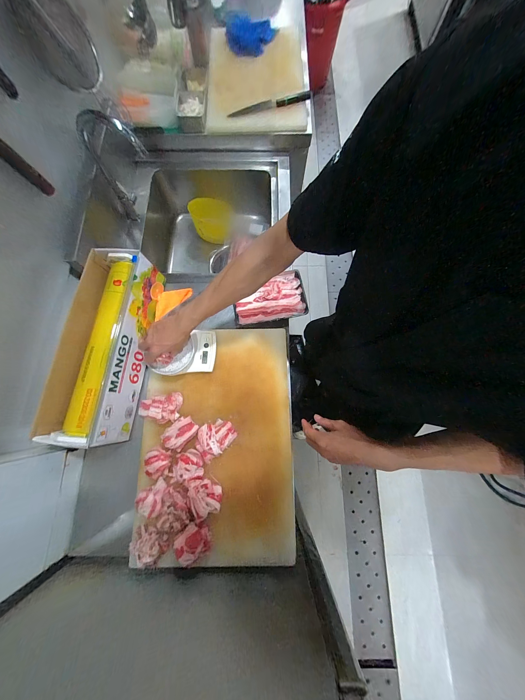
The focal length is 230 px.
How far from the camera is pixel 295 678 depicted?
14.48 inches

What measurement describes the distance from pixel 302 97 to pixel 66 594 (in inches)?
64.44

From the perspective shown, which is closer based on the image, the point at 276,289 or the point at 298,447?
the point at 276,289

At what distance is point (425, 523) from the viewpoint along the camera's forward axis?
4.124 ft

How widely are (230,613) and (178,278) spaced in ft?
2.87

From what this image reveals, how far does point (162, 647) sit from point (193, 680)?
0.292ft

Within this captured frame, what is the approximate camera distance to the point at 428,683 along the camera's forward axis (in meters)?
1.09

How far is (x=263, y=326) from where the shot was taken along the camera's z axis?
0.70 metres

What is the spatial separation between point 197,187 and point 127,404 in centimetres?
102.0

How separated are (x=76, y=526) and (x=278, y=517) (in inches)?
19.31

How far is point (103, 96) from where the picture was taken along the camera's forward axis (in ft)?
2.33

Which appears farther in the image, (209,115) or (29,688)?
(209,115)

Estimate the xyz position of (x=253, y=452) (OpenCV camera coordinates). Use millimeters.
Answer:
(-24, 267, 601)

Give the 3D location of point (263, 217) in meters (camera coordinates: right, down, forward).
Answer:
(0.003, -0.657, 1.141)

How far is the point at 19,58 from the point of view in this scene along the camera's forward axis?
0.58m

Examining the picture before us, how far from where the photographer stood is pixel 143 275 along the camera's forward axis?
63.2 cm

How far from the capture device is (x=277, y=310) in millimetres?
708

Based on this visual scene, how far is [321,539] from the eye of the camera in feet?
4.14

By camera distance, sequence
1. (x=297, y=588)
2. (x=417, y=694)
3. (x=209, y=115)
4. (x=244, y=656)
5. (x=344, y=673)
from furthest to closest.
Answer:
(x=417, y=694) → (x=209, y=115) → (x=297, y=588) → (x=244, y=656) → (x=344, y=673)

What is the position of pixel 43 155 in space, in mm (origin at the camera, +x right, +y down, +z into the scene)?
(-598, -531, 629)

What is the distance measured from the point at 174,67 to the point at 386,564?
258.5 centimetres

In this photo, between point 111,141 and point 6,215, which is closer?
point 6,215

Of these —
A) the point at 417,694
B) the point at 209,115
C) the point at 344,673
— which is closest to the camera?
the point at 344,673
